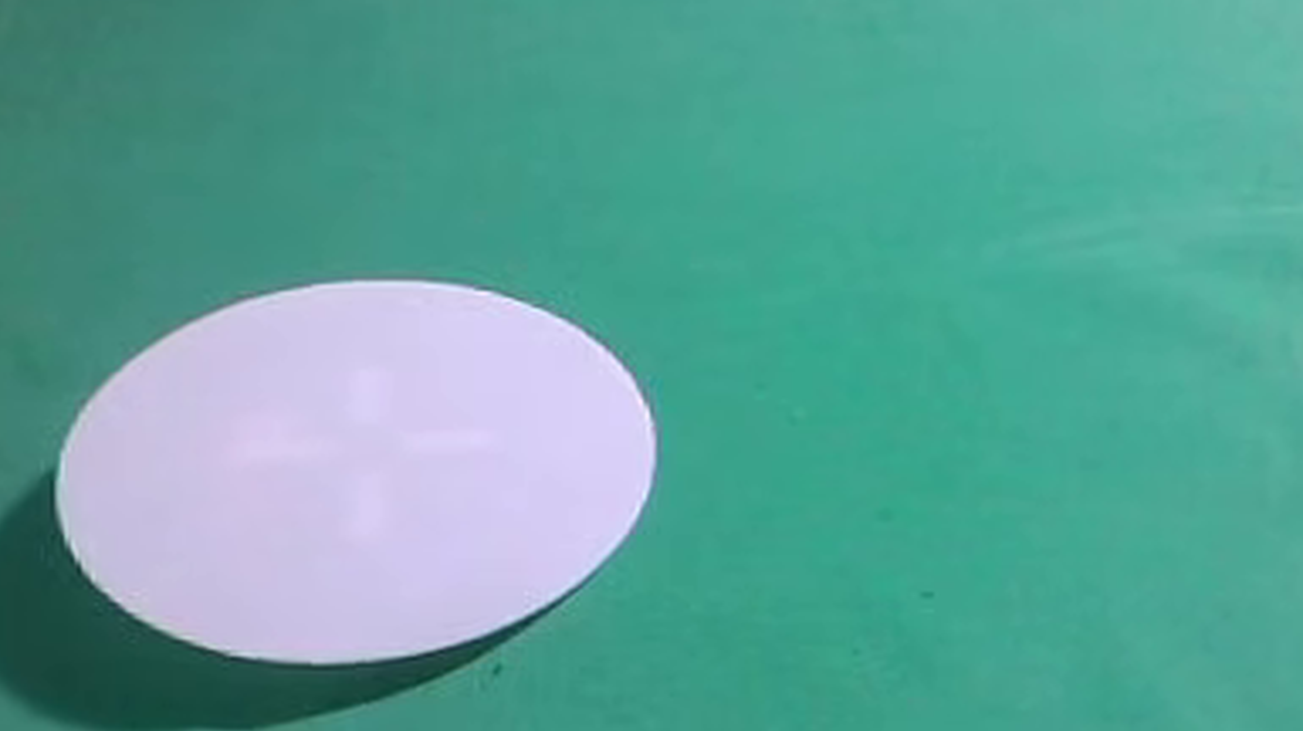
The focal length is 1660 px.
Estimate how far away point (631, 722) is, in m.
0.293
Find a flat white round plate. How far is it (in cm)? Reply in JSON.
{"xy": [357, 468], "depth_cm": 34.0}
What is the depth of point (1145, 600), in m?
0.305
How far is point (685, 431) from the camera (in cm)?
35.3
